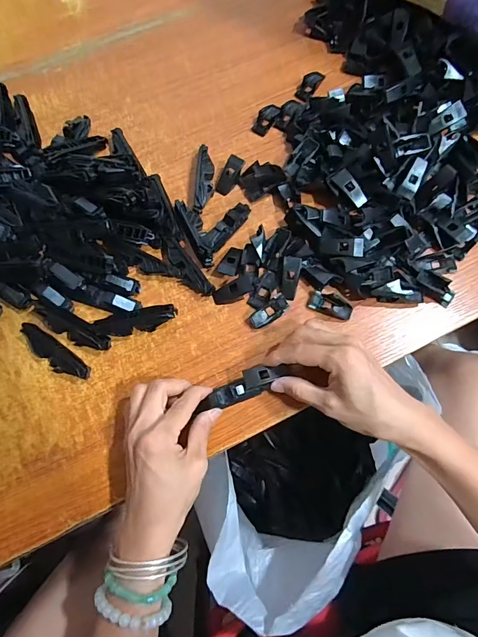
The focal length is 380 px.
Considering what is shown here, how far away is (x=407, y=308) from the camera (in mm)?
370

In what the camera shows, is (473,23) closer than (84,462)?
No

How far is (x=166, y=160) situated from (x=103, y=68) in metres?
0.16

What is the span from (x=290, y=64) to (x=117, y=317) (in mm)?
368

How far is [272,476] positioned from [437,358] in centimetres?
36.3

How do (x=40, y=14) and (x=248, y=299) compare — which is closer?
(x=248, y=299)

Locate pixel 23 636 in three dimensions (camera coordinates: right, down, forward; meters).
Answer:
(-0.191, 0.283, 0.336)

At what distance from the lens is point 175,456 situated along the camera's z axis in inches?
11.19

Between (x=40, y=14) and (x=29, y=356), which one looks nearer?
(x=29, y=356)

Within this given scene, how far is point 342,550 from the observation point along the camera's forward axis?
0.39 meters

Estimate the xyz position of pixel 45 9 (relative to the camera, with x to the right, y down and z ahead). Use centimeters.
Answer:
(-24.6, -39.4, 48.2)

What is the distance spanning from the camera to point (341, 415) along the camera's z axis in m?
0.29

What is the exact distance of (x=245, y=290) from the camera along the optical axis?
363 mm

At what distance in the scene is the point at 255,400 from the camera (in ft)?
1.14

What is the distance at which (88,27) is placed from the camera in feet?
1.56

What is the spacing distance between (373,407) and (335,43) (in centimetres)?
44.0

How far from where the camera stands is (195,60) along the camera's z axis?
0.47 m

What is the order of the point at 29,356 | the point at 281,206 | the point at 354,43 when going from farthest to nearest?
the point at 354,43 > the point at 281,206 > the point at 29,356

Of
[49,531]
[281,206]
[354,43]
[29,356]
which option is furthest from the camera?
[354,43]

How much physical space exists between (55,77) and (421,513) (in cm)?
68.0

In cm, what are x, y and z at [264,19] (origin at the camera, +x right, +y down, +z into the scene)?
(3.2, -38.0, 48.0)

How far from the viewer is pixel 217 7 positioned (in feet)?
1.59

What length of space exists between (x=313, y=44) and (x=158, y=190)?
0.911 feet
